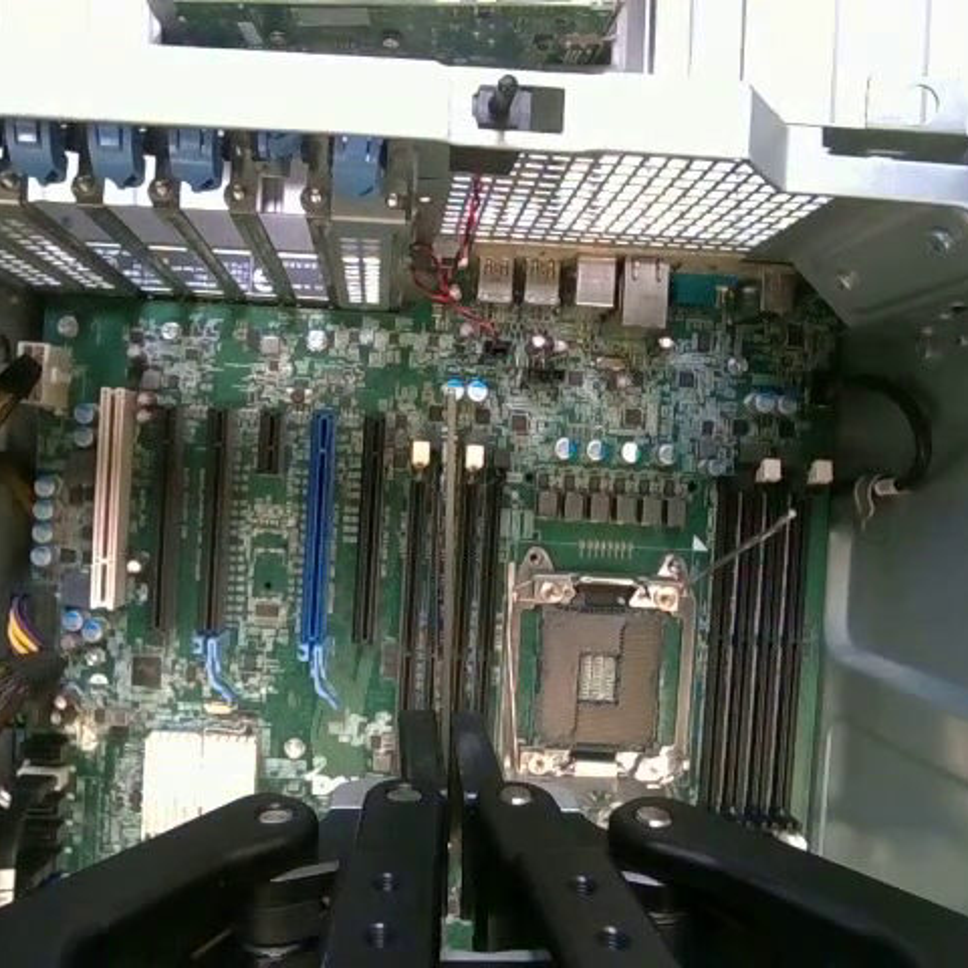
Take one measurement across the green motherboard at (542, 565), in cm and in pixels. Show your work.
Physical size ≈ 31.9 cm
Opposite edges: (35, 585), (823, 554)
Size in the image = √((823 - 35)² + (585 - 554)²) = 789 px
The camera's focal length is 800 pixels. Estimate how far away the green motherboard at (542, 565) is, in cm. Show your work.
Distance = focal length · physical size / size in the image = 800 · 31.9 / 789 = 32.3 cm
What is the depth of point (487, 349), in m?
0.31
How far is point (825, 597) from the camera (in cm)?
32.2
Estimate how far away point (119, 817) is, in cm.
32.2
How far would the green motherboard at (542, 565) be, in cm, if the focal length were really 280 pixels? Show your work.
Distance = focal length · physical size / size in the image = 280 · 31.9 / 789 = 11.3 cm
